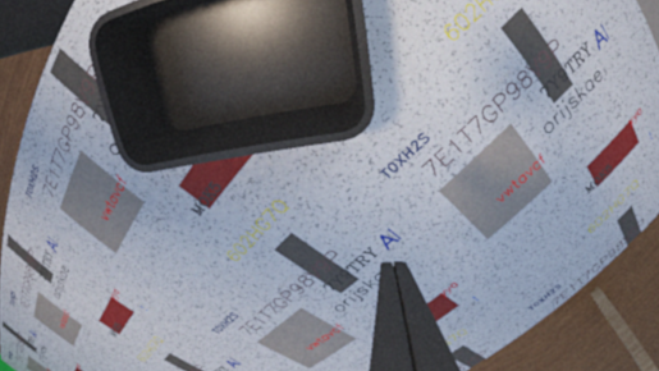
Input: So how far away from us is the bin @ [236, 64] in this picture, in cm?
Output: roughly 28.9cm
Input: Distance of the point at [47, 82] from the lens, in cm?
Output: roughly 28.9cm
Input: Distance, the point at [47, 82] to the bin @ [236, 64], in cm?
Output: roughly 22.7cm
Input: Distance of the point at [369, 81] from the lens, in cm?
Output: roughly 21.7cm
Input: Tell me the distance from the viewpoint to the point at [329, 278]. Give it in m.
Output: roughly 0.402m
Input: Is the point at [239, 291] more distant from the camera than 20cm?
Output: yes
